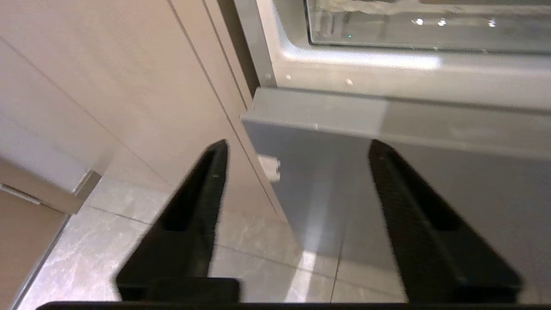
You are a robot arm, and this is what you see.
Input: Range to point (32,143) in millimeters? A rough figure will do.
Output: 1147 millimetres
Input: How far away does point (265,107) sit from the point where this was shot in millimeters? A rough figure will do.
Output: 395 millimetres
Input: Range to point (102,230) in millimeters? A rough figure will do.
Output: 1299 millimetres
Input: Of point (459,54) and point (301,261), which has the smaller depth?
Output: Point (459,54)
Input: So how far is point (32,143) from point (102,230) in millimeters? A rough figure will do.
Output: 469 millimetres
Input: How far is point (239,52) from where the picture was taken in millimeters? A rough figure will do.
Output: 427 millimetres
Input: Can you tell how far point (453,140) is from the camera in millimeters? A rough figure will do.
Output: 322 millimetres
